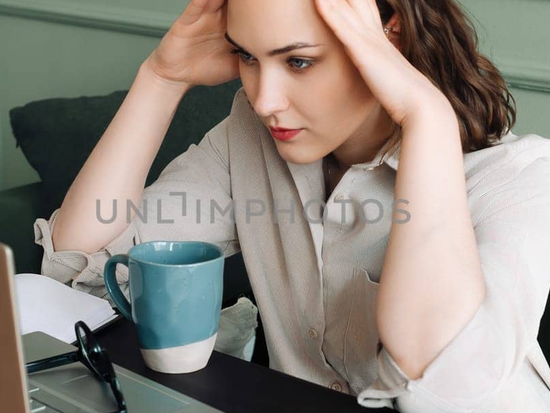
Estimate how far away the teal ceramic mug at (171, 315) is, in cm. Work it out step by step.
Opposite edges: (163, 241), (163, 373)
True span ≈ 12.7 cm
Span in pixels = 373 - 241 = 132 px
Focal length ≈ 1050 px
Depth = focal length * true span / span in pixels = 1050 * 12.7 / 132 = 101.0 cm
